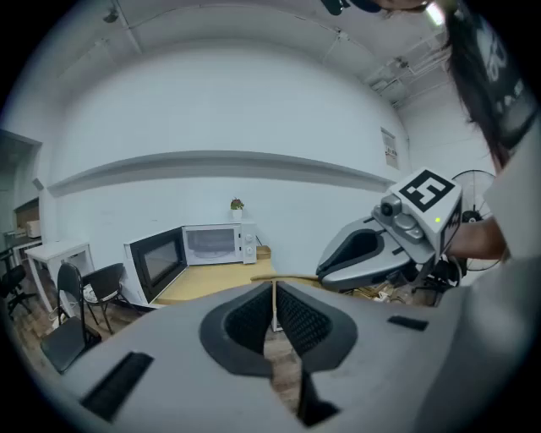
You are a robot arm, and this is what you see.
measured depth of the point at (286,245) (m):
1.14
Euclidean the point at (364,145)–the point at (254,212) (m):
1.39
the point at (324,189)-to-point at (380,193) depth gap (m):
0.20
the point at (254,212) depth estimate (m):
1.06
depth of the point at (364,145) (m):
1.12
